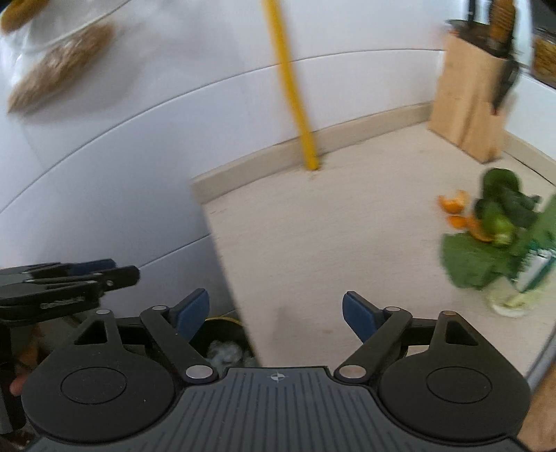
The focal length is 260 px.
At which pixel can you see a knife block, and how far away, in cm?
(469, 101), 30 centimeters

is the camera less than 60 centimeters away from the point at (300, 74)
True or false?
True.

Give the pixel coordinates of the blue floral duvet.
I can't spot any blue floral duvet.

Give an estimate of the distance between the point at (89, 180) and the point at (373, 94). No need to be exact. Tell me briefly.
roughly 52 centimeters

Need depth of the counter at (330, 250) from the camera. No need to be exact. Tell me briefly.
Depth: 28 centimeters.

